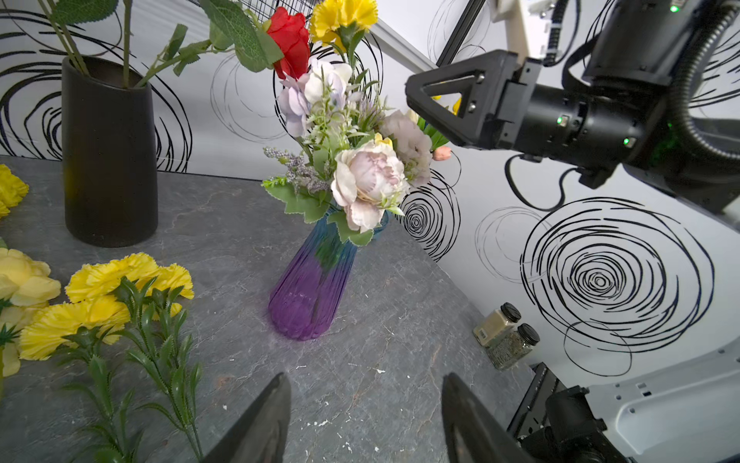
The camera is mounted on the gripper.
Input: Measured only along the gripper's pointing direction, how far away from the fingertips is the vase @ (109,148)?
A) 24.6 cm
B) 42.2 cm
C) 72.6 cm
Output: A
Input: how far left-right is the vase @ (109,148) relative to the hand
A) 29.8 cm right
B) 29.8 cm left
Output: B
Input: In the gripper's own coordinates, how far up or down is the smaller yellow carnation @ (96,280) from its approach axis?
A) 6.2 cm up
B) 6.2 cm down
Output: B
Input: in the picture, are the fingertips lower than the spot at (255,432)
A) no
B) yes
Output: A
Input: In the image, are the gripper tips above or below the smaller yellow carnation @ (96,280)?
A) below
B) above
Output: A
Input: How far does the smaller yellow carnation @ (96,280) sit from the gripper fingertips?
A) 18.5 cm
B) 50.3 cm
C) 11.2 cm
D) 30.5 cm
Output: D
